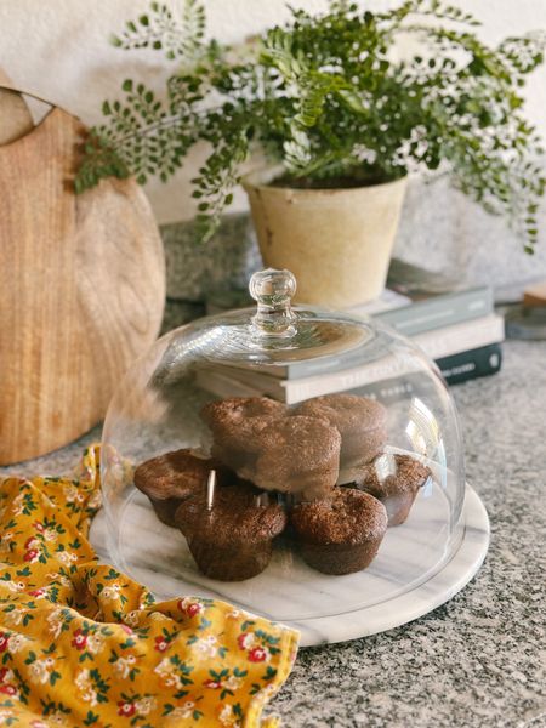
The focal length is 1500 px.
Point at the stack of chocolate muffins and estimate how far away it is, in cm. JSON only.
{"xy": [285, 484], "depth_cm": 106.3}
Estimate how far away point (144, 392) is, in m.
1.164
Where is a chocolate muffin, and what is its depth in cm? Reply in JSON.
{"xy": [231, 532], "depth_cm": 105.4}
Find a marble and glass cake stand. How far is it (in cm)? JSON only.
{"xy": [313, 591], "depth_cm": 105.5}
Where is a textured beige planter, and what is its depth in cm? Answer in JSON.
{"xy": [328, 235], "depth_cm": 138.8}
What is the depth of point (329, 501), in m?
1.068
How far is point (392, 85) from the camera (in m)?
1.403
